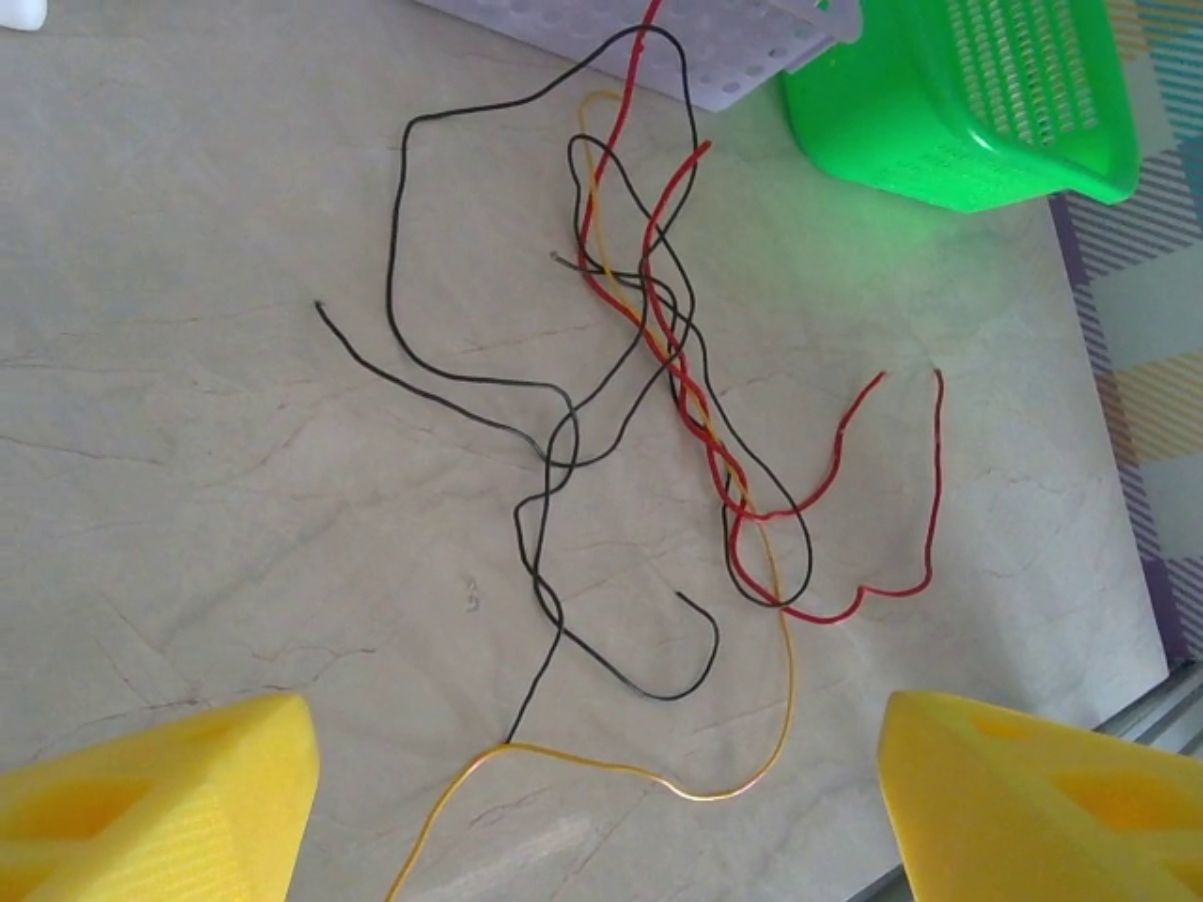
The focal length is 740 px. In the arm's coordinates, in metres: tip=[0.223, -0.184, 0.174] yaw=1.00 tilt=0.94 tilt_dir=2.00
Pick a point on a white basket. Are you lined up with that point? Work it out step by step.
White basket: pixel (741, 42)
Spot straight below the gripper: (278, 702)
Error right in the image ≈ 0.147 m
Error up in the image ≈ 0.273 m
Image right, in the arm's axes = (cos(yaw), sin(yaw)) = (cos(1.00), sin(1.00)) = (0.540, 0.841)
Image up, in the arm's axes = (-sin(yaw), cos(yaw)) = (-0.841, 0.540)
Move = error right · image right + error up · image up = 0.147 · (0.540, 0.841) + 0.273 · (-0.841, 0.540) = (-0.150, 0.271) m
New position = tip + move = (0.223, -0.184) + (-0.150, 0.271) = (0.073, 0.087) m
Distance to move = √((-0.150)² + 0.271²) = 0.310 m
Lined up (within 0.02 m)? 0.310 ≥ 0.02, so no
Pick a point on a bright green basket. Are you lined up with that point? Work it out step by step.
Bright green basket: pixel (929, 74)
Spot straight below the gripper: (278, 702)
Error right in the image ≈ 0.220 m
Error up in the image ≈ 0.263 m
Image right, in the arm's axes = (cos(yaw), sin(yaw)) = (cos(1.00), sin(1.00)) = (0.540, 0.841)
Image up, in the arm's axes = (-sin(yaw), cos(yaw)) = (-0.841, 0.540)
Move = error right · image right + error up · image up = 0.220 · (0.540, 0.841) + 0.263 · (-0.841, 0.540) = (-0.102, 0.327) m
New position = tip + move = (0.223, -0.184) + (-0.102, 0.327) = (0.121, 0.143) m
Distance to move = √((-0.102)² + 0.327²) = 0.343 m
Lined up (within 0.02 m)? 0.343 ≥ 0.02, so no
